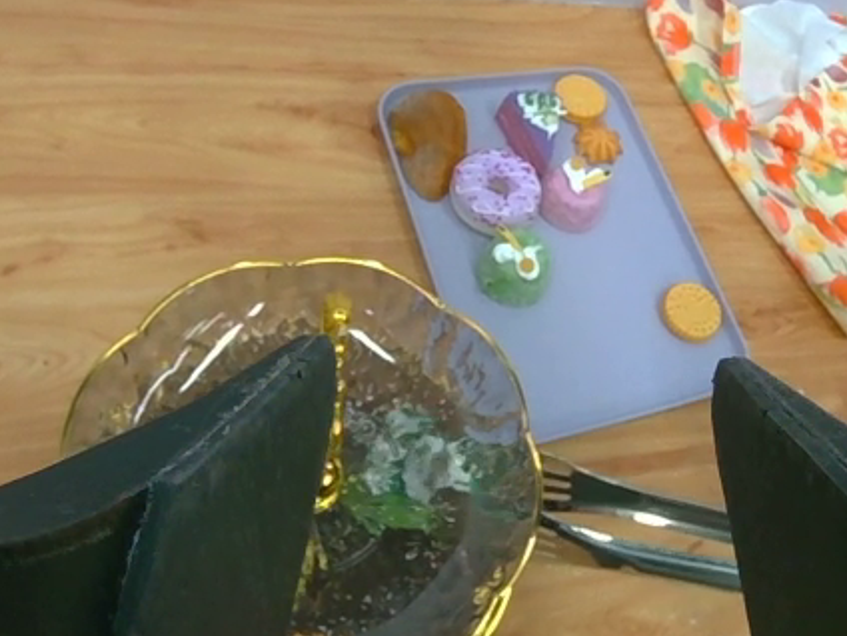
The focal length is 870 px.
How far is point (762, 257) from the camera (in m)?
0.719
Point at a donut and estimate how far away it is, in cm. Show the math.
Position in the image: (496, 183)
Endpoints: (451, 201), (538, 178)
Span in pixels = sqrt((538 - 451)^2 + (201 - 178)^2) = 90 px
True span: about 6.8 cm
Distance = focal length * true span / span in pixels = 870 * 6.8 / 90 = 65.7 cm
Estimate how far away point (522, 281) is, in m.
0.605
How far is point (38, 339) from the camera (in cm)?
52.3
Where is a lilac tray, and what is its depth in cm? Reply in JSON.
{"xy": [608, 371], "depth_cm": 62.1}
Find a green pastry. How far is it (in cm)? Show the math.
Position in the image: (514, 263)
Endpoints: (512, 229), (512, 305)
Span in pixels = 305 - 229 = 76 px
True span: about 5.4 cm
Distance = focal length * true span / span in pixels = 870 * 5.4 / 76 = 61.8 cm
